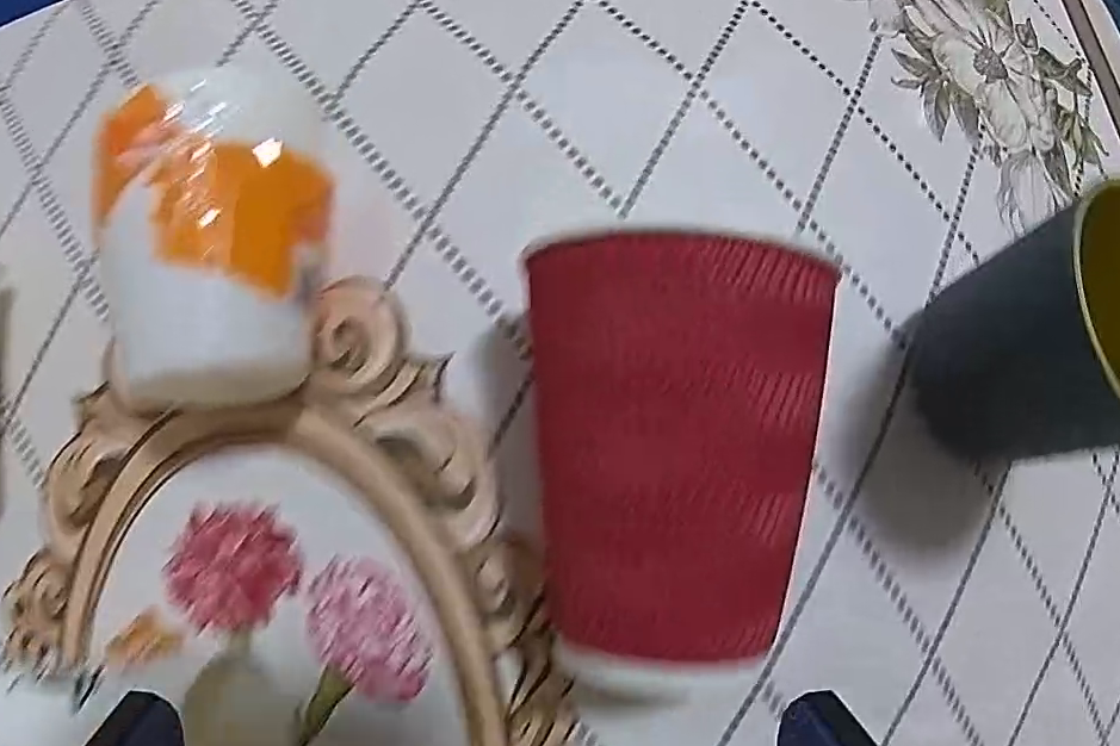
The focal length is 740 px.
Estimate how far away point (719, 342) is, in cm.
15.9
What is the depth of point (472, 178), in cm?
24.6
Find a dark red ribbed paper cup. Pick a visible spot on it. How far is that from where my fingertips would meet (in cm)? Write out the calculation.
Where the fingertips would meet: pixel (473, 675), depth ~ 13.1 cm
Dark red ribbed paper cup: pixel (680, 354), depth ~ 16.1 cm
Ahead = object depth - fingertip depth = 16.1 - 13.1 = 3.0 cm
Right of the fingertips ~ 4.7 cm
Down from the fingertips ~ -6.4 cm
Straight-line distance = sqrt(ahead**2 + right**2 + down**2) = sqrt(3.0**2 + 4.7**2 + (-6.4)**2) = 8.5 cm
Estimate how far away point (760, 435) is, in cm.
16.4
